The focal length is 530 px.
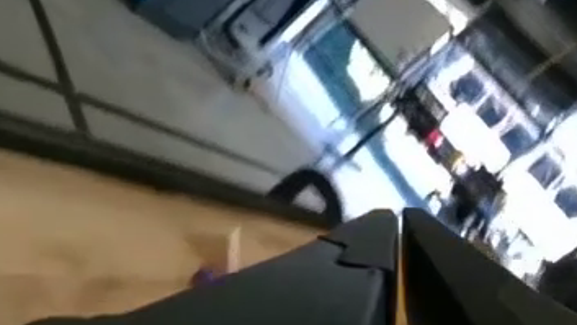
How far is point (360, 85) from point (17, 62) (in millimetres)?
3067

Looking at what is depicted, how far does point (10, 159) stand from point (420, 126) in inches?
170.95

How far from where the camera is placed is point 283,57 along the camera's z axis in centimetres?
487.3

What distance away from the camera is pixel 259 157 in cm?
347.0

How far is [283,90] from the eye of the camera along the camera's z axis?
464.9 cm

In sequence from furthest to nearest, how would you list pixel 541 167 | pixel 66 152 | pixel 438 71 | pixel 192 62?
pixel 438 71
pixel 541 167
pixel 192 62
pixel 66 152

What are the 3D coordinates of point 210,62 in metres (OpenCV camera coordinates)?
(-0.571, -0.746, 4.012)

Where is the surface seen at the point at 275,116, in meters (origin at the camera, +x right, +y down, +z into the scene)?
(-0.093, -0.376, 4.360)

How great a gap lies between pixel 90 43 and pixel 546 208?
344.9 centimetres

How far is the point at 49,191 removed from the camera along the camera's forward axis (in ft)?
1.22

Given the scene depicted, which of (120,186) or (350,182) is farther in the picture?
(350,182)

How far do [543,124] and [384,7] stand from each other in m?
1.72

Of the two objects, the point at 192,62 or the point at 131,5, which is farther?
the point at 192,62

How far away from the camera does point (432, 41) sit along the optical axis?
14.726 feet

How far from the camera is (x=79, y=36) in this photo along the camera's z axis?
2637 mm

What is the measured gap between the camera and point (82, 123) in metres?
2.15

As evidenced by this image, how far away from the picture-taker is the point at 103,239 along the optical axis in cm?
38.2

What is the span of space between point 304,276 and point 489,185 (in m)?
4.46

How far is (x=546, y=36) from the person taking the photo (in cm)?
412.1

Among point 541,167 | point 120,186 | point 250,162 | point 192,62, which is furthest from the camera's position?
point 541,167

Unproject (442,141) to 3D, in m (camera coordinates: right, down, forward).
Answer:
(1.319, -0.181, 4.415)

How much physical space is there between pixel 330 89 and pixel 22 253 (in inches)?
177.96

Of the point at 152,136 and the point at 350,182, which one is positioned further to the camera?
the point at 350,182
